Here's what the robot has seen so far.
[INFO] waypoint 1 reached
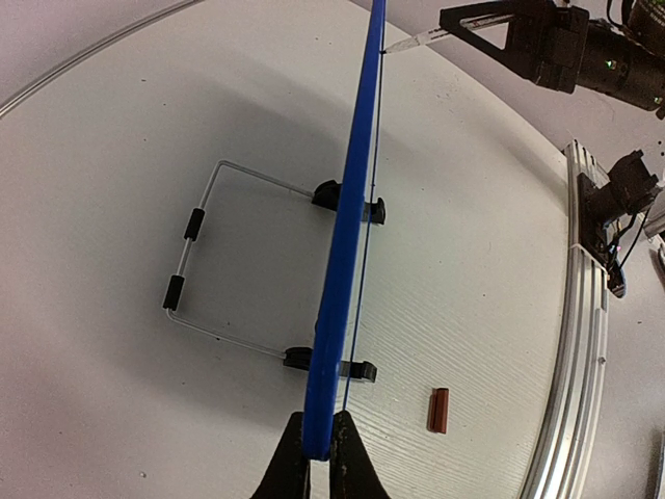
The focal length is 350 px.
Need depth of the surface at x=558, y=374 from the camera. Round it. approx. 0.34 meters
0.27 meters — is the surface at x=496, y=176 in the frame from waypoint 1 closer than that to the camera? no
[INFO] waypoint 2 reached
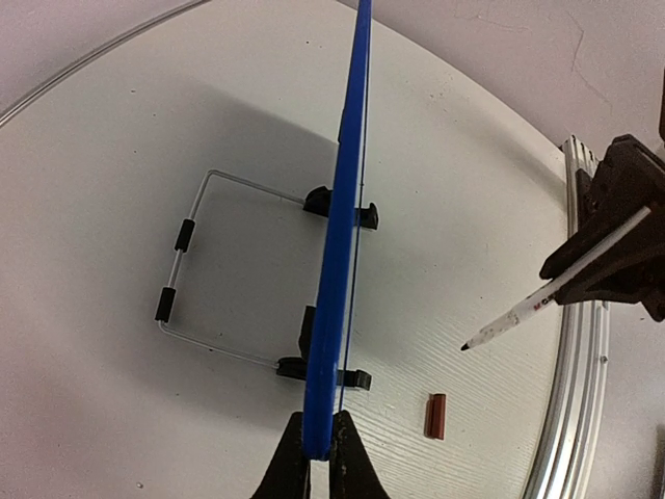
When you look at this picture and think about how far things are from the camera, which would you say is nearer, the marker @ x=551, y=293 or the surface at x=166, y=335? the marker @ x=551, y=293
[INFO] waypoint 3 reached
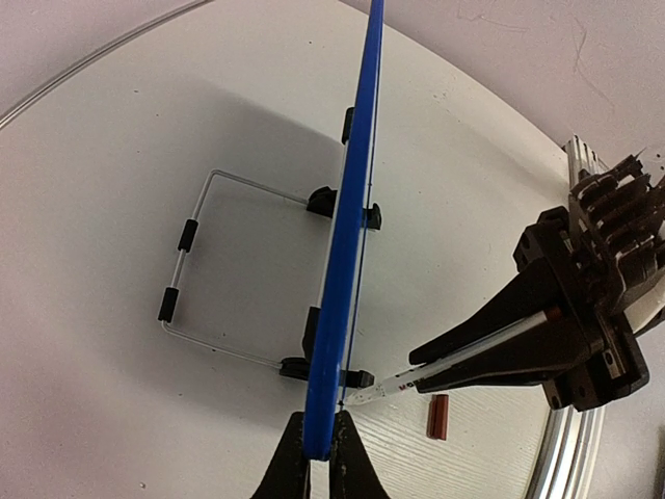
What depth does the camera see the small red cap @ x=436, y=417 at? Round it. approx. 0.28 meters
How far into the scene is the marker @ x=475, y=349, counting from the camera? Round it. approx. 0.15 meters
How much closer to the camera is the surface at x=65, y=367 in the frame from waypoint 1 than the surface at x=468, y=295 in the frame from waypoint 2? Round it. 0.14 meters
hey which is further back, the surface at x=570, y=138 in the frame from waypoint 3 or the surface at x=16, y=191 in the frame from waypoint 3 the surface at x=570, y=138 in the frame from waypoint 3
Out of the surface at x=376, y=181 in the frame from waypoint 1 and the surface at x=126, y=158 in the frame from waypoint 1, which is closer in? the surface at x=126, y=158 in the frame from waypoint 1
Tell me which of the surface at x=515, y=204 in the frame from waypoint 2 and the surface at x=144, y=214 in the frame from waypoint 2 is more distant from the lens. the surface at x=515, y=204 in the frame from waypoint 2
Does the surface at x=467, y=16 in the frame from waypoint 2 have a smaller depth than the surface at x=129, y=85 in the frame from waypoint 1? no
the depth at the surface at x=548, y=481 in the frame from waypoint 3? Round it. approx. 0.27 meters
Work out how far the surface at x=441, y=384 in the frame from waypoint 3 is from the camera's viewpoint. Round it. approx. 0.15 meters
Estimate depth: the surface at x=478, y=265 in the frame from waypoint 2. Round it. approx. 0.38 meters
